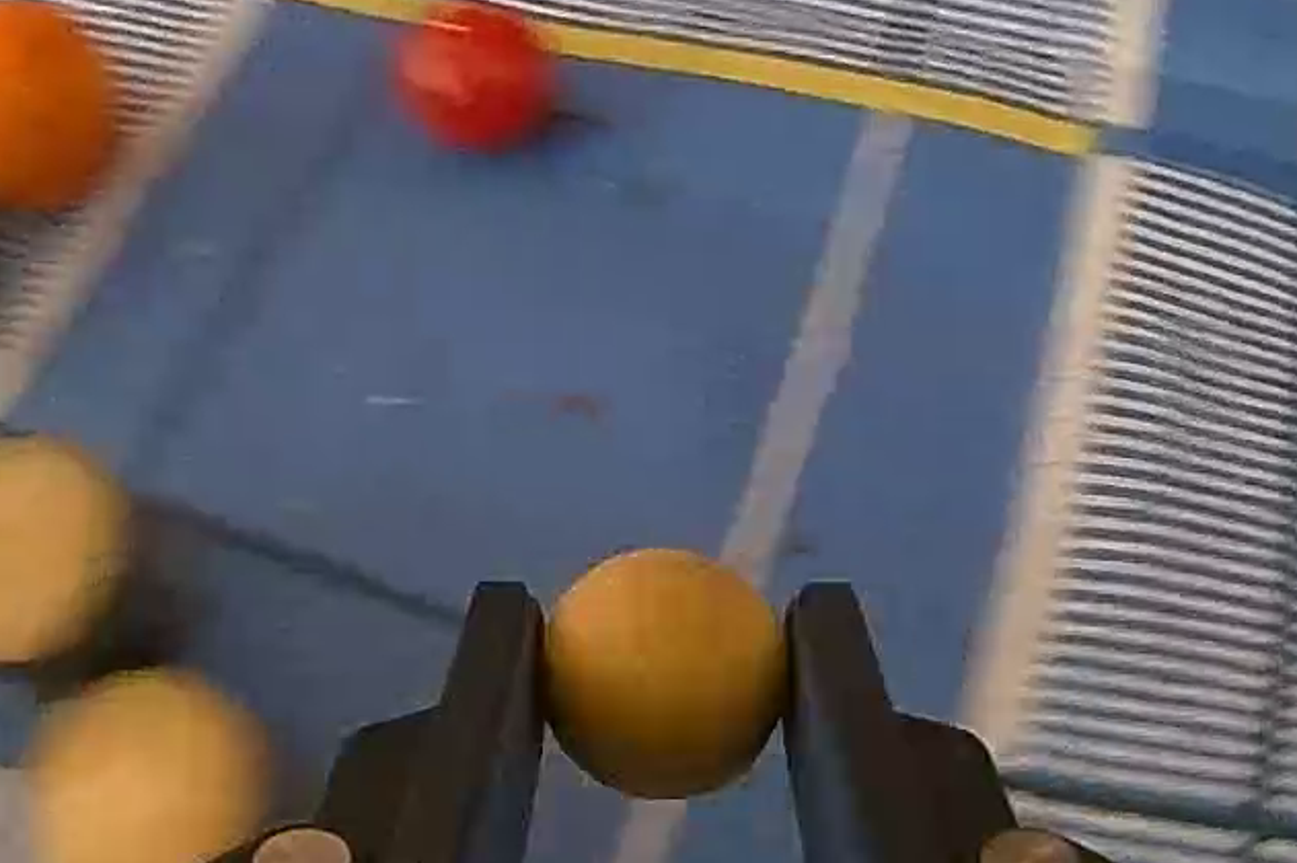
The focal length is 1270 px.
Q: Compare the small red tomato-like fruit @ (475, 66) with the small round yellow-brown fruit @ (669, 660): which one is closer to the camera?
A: The small round yellow-brown fruit
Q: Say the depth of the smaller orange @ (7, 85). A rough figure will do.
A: Approx. 8 inches
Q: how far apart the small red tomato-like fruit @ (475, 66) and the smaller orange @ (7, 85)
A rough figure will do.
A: Approx. 3 inches
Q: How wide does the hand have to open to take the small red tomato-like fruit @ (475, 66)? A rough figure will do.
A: Approx. 1 inch
